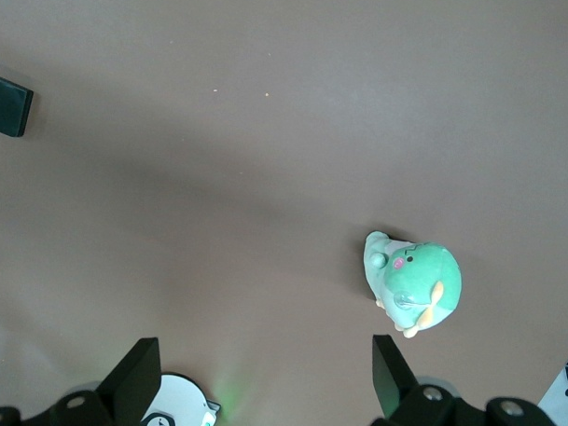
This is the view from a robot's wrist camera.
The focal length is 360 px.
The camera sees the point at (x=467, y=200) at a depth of 59.9 centimetres.
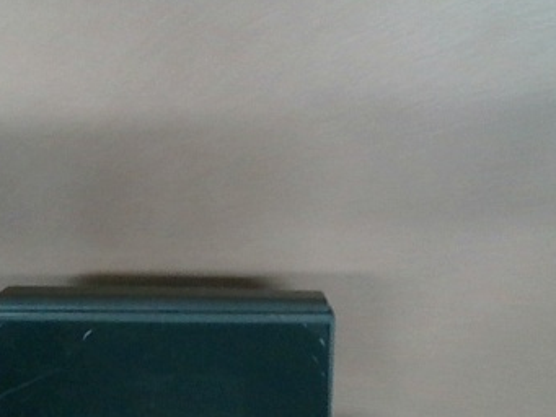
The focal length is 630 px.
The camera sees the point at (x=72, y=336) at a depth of 11.8 centimetres.
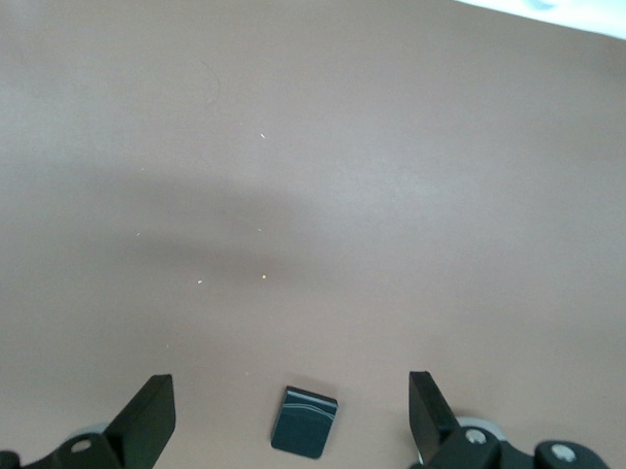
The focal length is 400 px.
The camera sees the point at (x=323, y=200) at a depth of 50.5 centimetres.
